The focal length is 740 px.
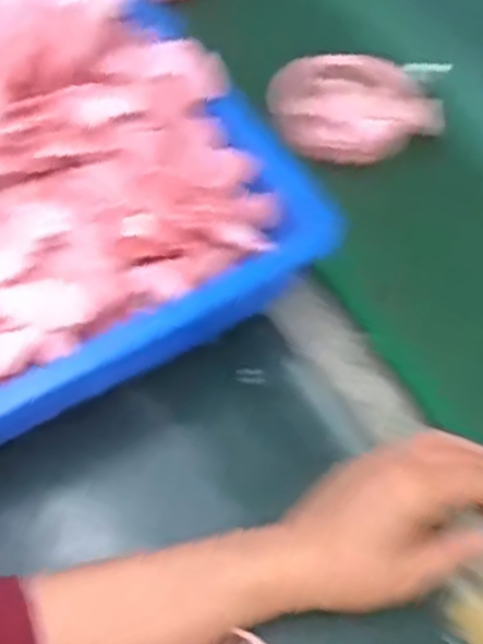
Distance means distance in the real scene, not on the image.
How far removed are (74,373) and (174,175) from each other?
15.0cm

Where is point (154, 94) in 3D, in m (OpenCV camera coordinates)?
(-0.057, -0.144, 0.492)

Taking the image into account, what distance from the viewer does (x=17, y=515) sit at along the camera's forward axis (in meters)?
0.462

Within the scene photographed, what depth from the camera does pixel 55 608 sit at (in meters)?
0.364

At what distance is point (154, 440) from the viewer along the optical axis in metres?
0.476

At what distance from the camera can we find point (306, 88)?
1.923 ft

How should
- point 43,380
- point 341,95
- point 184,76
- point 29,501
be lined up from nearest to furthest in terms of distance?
1. point 43,380
2. point 29,501
3. point 184,76
4. point 341,95

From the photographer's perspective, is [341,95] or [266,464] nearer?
[266,464]

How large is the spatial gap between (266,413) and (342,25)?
0.398m

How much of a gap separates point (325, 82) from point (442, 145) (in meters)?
0.189

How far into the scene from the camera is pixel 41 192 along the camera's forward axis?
0.496 m

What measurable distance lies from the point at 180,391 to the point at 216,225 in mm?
107

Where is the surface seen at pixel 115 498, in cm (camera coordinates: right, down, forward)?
(-8.4, 11.7, 47.7)

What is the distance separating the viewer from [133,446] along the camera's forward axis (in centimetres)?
47.3

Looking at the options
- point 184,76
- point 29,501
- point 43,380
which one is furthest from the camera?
point 184,76

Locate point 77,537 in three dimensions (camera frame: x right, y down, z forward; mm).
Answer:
(-109, 144, 475)

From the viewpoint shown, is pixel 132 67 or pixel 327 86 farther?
pixel 327 86

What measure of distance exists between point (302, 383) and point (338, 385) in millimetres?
25

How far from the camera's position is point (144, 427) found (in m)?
0.472

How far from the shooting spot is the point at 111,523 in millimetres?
479

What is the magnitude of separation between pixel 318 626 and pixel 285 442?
125 millimetres

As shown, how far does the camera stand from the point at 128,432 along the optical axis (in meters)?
0.470

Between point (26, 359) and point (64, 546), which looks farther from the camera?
point (64, 546)
